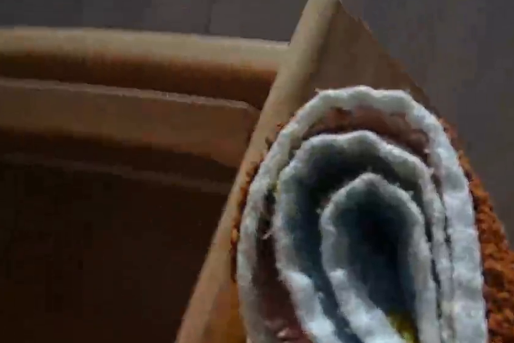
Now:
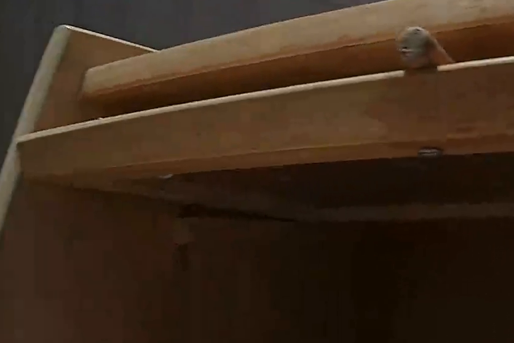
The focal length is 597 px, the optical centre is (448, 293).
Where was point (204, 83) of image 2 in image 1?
out of view
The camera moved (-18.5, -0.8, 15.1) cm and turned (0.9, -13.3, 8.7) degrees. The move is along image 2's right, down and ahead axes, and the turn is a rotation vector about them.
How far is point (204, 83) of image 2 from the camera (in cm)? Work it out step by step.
In image 1: out of view, so can't triangulate
Estimated depth ≈ 23.2 cm
